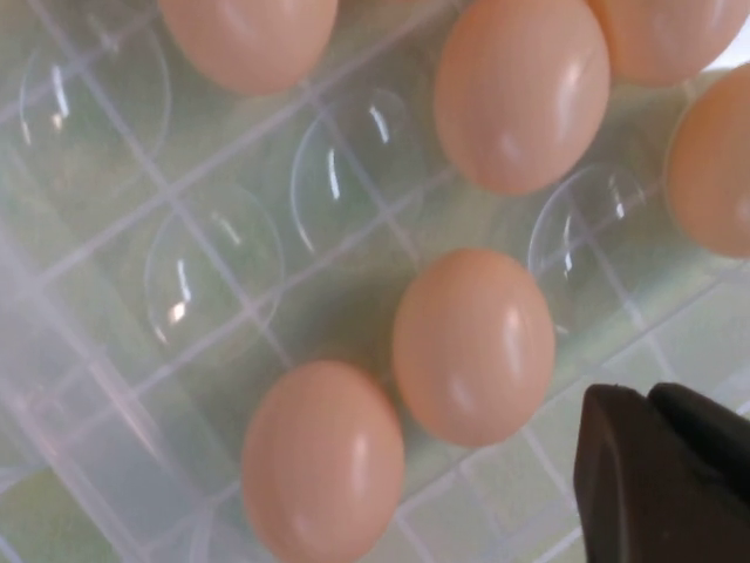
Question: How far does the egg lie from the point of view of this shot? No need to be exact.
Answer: Around 17 cm.

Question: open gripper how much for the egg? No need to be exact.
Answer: Around 4 cm.

